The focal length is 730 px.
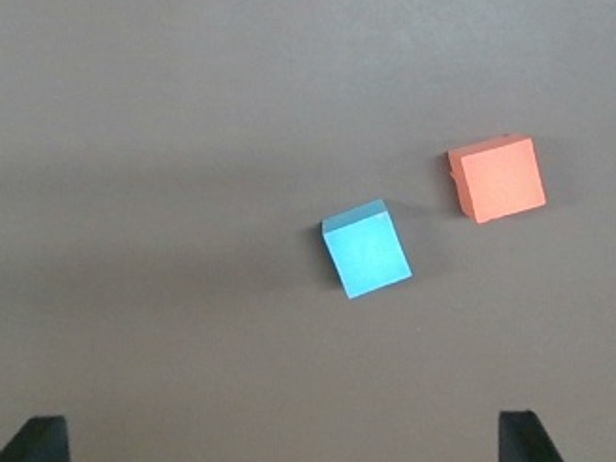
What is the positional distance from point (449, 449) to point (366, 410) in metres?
0.091

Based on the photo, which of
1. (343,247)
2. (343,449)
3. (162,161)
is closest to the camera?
(343,247)

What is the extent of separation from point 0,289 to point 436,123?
1.412ft

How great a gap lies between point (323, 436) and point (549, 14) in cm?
44.8

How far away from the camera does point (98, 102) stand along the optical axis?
65.3 centimetres

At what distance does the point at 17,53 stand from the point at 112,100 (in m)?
0.092

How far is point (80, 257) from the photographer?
68.6 cm

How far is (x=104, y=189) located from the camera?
0.671m

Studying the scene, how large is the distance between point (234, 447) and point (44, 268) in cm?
24.8

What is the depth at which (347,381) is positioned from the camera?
2.328 feet

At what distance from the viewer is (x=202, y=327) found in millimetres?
699

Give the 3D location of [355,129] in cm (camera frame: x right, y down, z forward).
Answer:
(4.3, -9.3, 65.6)

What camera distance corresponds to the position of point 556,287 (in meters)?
0.687

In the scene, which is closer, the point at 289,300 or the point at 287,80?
the point at 287,80

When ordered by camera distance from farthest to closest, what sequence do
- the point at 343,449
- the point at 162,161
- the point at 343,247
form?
1. the point at 343,449
2. the point at 162,161
3. the point at 343,247

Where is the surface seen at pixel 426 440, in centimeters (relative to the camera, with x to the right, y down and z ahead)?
(11.5, 20.0, 72.2)

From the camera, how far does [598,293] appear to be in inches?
27.05

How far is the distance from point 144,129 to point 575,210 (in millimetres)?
403

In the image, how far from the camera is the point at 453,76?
0.643 metres

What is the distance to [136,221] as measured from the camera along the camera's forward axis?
2.222 feet

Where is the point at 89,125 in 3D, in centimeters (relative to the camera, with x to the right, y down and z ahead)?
(-19.7, -9.6, 65.8)

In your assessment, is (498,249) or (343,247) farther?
(498,249)

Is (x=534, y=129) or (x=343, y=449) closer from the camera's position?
(x=534, y=129)
